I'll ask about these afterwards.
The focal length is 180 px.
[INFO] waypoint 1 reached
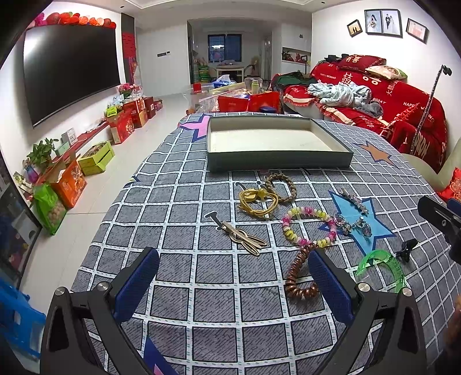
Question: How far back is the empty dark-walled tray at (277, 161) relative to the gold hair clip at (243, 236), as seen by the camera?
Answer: Around 0.104 metres.

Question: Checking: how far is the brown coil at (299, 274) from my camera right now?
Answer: Around 0.163 metres.

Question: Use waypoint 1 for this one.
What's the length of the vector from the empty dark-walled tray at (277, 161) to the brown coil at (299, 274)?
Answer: Around 0.200 metres.

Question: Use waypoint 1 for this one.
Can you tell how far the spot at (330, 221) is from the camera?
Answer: Around 0.211 metres.

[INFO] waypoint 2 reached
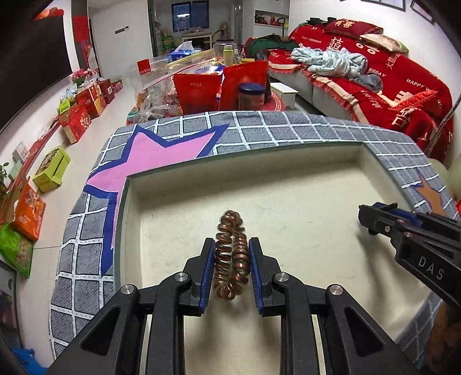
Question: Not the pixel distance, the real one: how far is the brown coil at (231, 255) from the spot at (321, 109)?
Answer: Around 1.451 metres.

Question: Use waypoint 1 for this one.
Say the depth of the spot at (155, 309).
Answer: Around 0.134 metres.

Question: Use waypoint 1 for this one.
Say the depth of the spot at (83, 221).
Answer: Around 0.947 metres.

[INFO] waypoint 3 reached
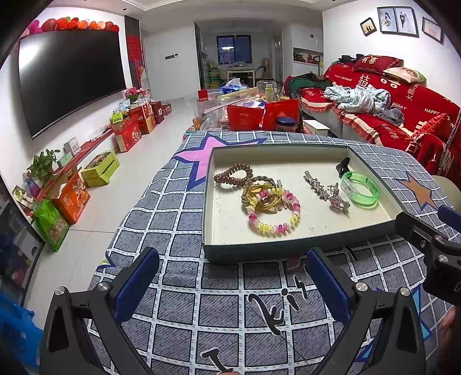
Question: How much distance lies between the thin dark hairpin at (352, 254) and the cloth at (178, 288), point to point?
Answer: Around 0.203 metres.

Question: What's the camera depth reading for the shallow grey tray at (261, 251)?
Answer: Around 0.166 metres.

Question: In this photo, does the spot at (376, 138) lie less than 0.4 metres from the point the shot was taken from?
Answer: No.

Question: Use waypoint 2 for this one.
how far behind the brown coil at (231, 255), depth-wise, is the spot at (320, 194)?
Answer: Around 0.059 metres.

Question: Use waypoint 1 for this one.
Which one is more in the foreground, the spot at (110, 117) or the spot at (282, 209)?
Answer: The spot at (282, 209).

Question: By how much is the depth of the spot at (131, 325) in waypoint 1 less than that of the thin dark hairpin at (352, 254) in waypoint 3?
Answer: 0.051 metres.

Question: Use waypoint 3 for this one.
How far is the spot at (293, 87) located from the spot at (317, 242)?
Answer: Around 2.738 metres.

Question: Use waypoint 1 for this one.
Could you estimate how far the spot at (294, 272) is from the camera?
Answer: Around 0.156 metres.

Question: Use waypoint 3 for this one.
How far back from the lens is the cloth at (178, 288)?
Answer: Around 0.156 metres.

